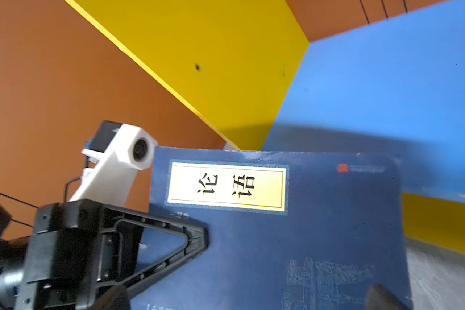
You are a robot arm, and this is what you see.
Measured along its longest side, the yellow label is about 91 millimetres.
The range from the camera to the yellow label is 184 millimetres.
